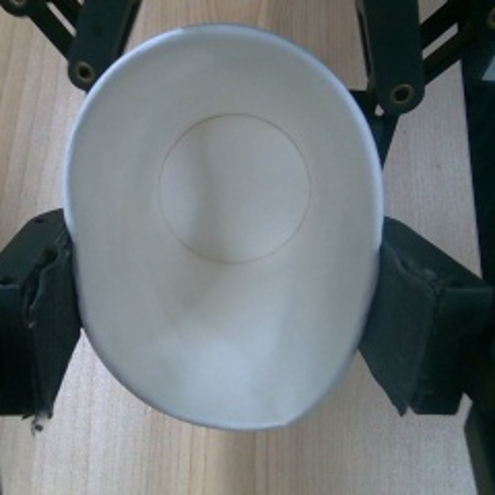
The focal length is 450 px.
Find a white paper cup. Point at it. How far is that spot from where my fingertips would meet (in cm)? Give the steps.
Where the fingertips would meet: pixel (221, 277), depth ≈ 11.4 cm
White paper cup: pixel (223, 201), depth ≈ 10.8 cm
Forward = object depth − fingertip depth = 10.8 − 11.4 = -0.6 cm
Right of the fingertips ≈ 0.0 cm
Down from the fingertips ≈ -1.9 cm
Total distance = √(forward² + right² + down²) = √((-0.6)² + 0.0² + (-1.9)²) = 2.0 cm
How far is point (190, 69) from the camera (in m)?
0.087
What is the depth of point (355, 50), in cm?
21.1
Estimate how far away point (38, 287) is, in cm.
7.7
